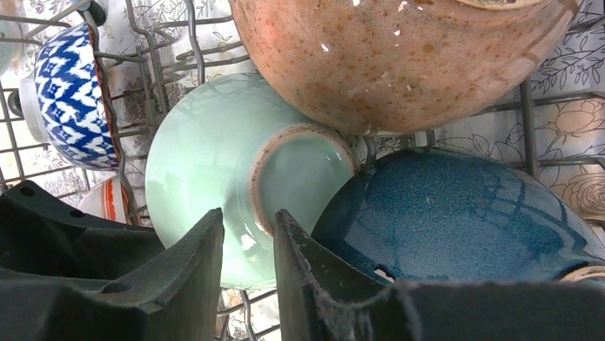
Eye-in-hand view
In the photo, does the glossy pale green bowl at pixel 244,157 lie right or left of the dark blue bowl at pixel 444,216? Format: JSON
=> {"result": "left"}
Is the speckled brown bowl at pixel 393,40 horizontally offset to the right of the gripper? Format: JSON
=> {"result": true}
The speckled brown bowl at pixel 393,40 is the goal: which vertical direction on screen gets the glossy pale green bowl at pixel 244,157 there? Format: JSON
=> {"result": "up"}
In the image, should the glossy pale green bowl at pixel 244,157 move up or down to reach the dark blue bowl at pixel 444,216? Format: JSON
=> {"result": "down"}
The speckled brown bowl at pixel 393,40 stays put; to reach it, must the glossy pale green bowl at pixel 244,157 move farther from the camera or closer to it? Format: JSON
=> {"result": "closer"}
